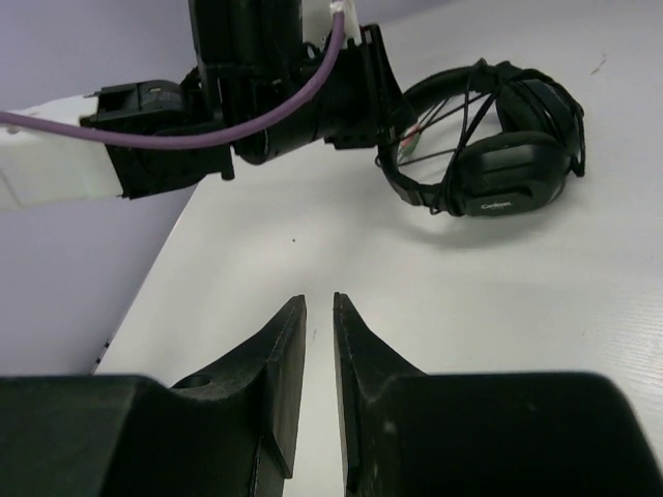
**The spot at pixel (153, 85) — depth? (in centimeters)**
28.4

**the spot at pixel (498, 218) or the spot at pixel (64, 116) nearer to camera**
spot at pixel (64, 116)

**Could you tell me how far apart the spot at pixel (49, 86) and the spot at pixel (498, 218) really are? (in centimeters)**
72.3

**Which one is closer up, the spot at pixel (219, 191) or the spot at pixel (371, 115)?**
spot at pixel (371, 115)

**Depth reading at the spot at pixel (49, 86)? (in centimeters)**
66.3

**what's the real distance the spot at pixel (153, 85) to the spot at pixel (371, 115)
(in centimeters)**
16.9

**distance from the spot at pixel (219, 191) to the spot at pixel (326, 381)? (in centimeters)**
45.3

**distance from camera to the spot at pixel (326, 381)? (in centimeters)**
39.6

